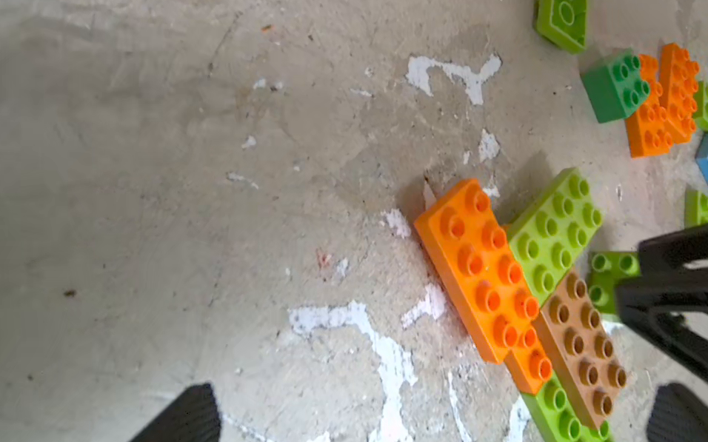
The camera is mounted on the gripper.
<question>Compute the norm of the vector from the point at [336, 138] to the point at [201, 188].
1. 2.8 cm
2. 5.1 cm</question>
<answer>2</answer>
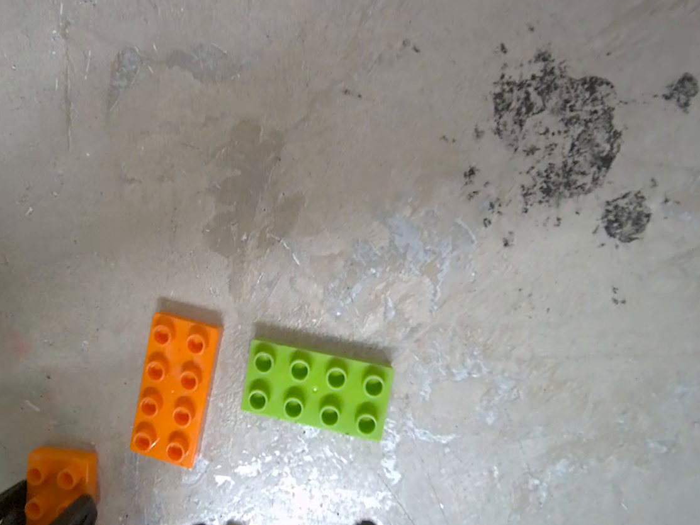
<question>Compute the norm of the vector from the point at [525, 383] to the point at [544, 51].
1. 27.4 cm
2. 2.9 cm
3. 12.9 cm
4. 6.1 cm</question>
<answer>3</answer>
